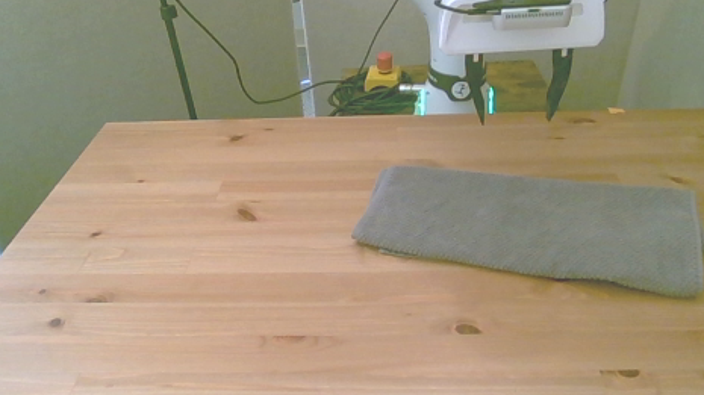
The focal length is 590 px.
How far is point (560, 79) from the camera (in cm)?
74.3
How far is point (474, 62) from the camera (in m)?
0.735
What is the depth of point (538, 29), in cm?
70.7
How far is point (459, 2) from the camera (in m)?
0.686
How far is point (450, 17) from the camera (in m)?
0.697
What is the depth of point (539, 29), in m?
0.707
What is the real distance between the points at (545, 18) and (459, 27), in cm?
10.2
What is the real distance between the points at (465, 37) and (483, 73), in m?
0.056
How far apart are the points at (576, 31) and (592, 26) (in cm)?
2.0
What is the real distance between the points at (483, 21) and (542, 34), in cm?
7.3
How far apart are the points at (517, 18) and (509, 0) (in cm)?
2.8
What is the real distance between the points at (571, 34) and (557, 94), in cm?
8.1
